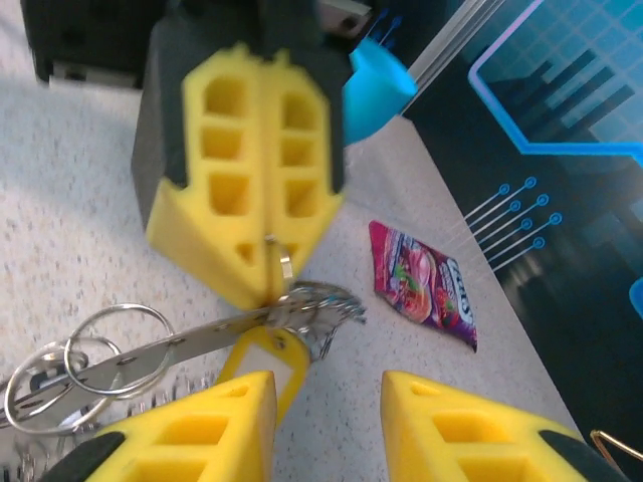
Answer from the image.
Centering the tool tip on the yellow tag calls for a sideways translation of 18 mm left.
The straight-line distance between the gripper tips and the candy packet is 386 mm.
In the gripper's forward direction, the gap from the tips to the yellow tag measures 19 mm.
